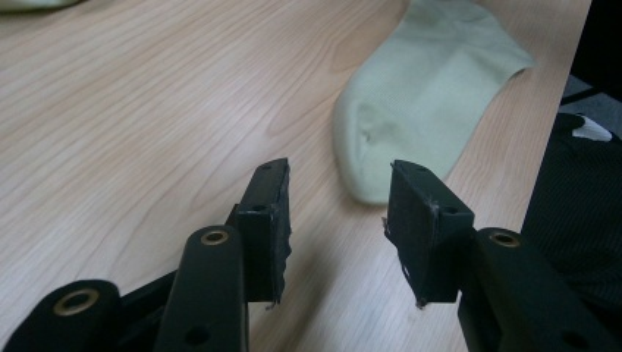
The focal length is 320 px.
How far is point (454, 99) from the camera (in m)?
0.186
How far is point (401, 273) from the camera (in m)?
0.132
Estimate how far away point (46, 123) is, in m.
0.133
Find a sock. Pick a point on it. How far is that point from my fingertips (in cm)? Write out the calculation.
Where the fingertips would meet: pixel (338, 197), depth ≈ 11.4 cm
Sock: pixel (417, 103), depth ≈ 17.4 cm
Forward = object depth - fingertip depth = 17.4 - 11.4 = 6.0 cm
Right of the fingertips ≈ 4.8 cm
Down from the fingertips ≈ -4.7 cm
Straight-line distance = √(forward² + right² + down²) = √(6.0² + 4.8² + (-4.7)²) = 9.0 cm
